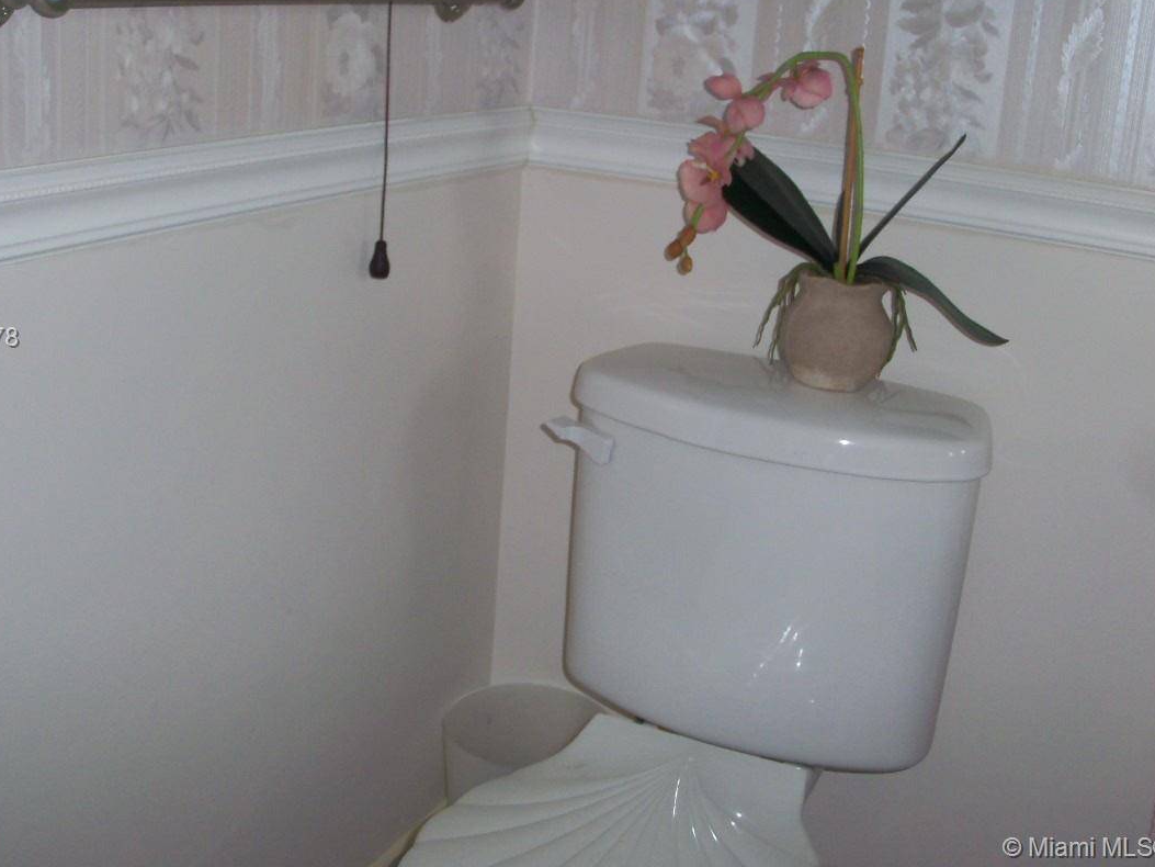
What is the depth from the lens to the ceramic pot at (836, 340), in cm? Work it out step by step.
Edge pixels: (776, 336), (895, 336)
Physical size parallel to the image plane ≈ 12.4 cm
Size in pixels = 895 − 776 = 119 px
Focal length ≈ 1420 px
Distance from the camera = focal length × physical size ÷ size in pixels = 1420 × 12.4 ÷ 119 = 148.0 cm
